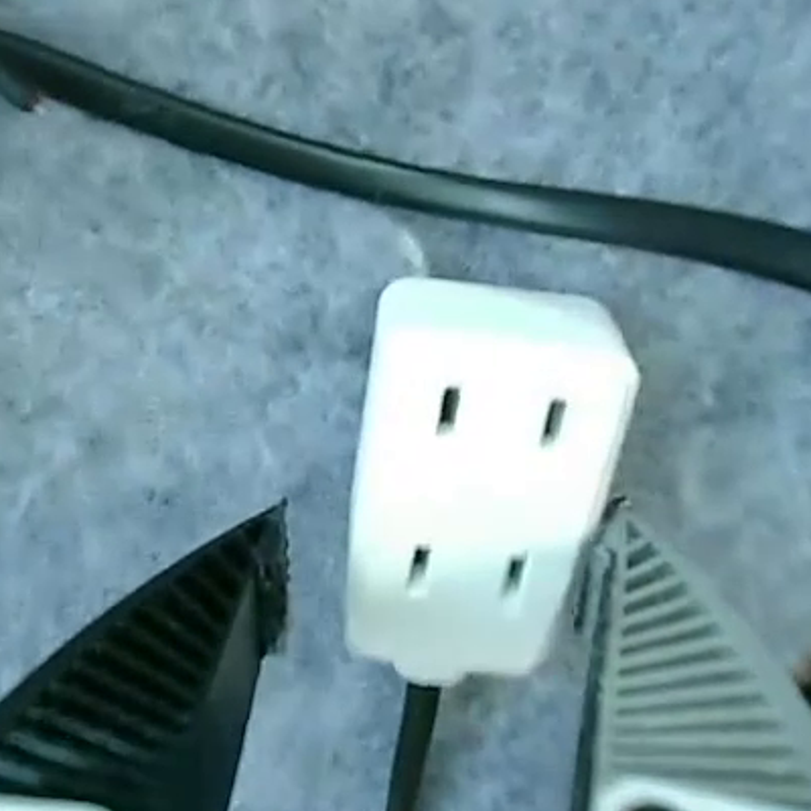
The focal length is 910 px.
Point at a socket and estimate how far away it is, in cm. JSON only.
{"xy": [483, 461], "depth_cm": 10.9}
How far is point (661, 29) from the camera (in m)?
0.104
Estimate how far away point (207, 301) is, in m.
0.122
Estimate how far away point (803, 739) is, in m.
0.084
